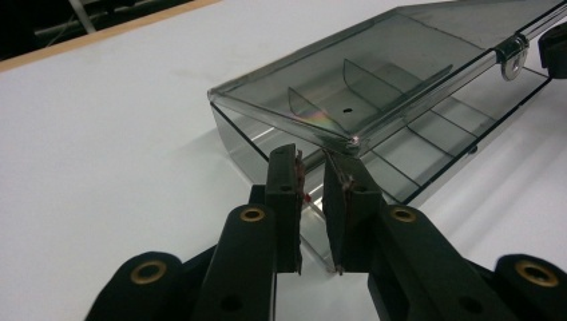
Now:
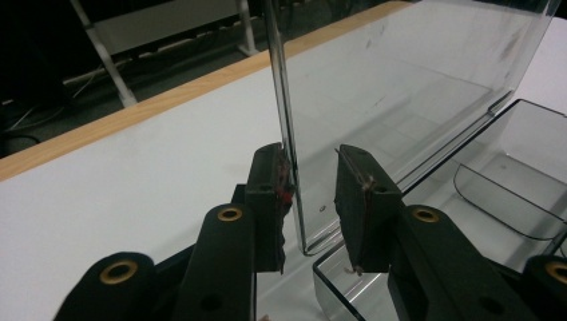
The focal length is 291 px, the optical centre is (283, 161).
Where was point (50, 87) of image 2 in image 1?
[18, 36]
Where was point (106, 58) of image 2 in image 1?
[78, 7]
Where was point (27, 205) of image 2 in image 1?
[2, 96]
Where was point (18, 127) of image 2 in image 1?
out of view
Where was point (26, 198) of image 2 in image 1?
[0, 91]
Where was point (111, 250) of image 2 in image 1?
[74, 124]
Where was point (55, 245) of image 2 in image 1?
[28, 121]
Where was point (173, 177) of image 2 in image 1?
[128, 78]
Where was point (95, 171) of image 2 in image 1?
[62, 74]
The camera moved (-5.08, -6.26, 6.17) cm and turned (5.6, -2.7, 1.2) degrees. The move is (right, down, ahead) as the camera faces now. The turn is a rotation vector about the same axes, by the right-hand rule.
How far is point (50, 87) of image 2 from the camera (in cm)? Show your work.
Same point in image 1: (18, 36)
Lens distortion: small
Without the rotation = (18, 36) rotated by (-5.6, 2.7, -1.2) degrees = (48, 78)
Shift in y = 78 - 87 = -9 px, too small to triangulate
Depth ~ 141.6 cm
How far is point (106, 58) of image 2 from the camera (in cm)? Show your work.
Same point in image 1: (78, 7)
Lens distortion: small
Without the rotation = (78, 7) rotated by (-5.6, 2.7, -1.2) degrees = (103, 50)
Shift in y = 50 - 58 = -8 px, too small to triangulate
Depth ~ 135.9 cm
